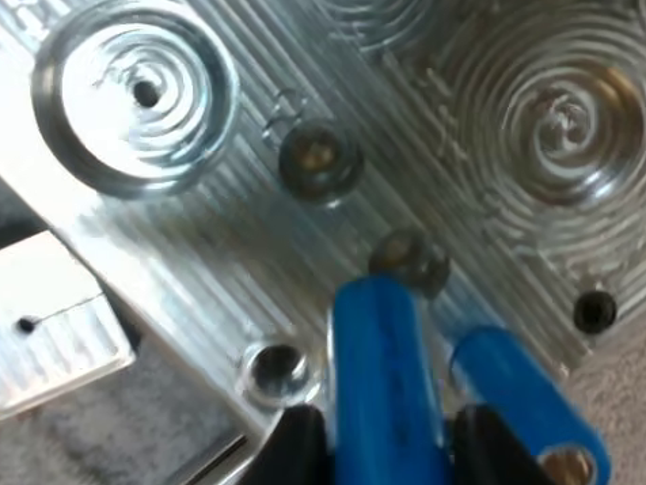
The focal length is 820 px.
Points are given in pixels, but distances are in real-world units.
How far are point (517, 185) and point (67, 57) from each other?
0.098m

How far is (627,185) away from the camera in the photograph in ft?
0.600

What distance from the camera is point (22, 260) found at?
0.665ft

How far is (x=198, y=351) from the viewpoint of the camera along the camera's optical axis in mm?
182

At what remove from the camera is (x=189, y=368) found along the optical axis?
0.602ft

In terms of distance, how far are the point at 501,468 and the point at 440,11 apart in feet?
0.360

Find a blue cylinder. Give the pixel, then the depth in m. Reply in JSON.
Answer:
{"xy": [376, 366], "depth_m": 0.120}

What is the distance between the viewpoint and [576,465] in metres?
0.146

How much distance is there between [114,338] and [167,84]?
0.235 ft

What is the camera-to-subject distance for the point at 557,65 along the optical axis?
175 mm

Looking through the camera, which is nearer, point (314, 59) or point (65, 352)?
point (314, 59)

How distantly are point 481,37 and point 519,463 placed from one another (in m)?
0.108

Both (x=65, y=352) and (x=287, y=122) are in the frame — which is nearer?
(x=287, y=122)

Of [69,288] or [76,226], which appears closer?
[76,226]

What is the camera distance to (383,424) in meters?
0.106

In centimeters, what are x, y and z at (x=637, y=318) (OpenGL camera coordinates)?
(7.3, -1.8, -19.2)

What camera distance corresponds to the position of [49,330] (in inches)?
8.17

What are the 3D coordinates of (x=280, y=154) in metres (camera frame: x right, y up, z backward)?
(-0.009, 0.019, -0.173)
